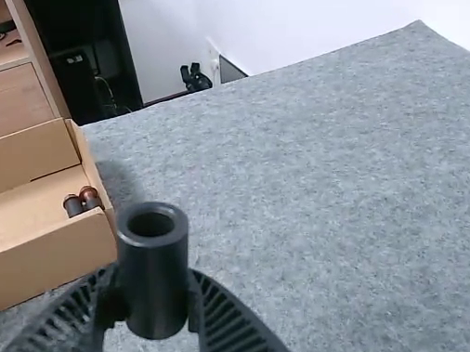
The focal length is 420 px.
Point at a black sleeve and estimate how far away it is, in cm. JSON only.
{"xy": [152, 254], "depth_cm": 11.1}
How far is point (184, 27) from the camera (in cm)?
157.3
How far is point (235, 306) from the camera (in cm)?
11.0
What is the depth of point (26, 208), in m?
0.477
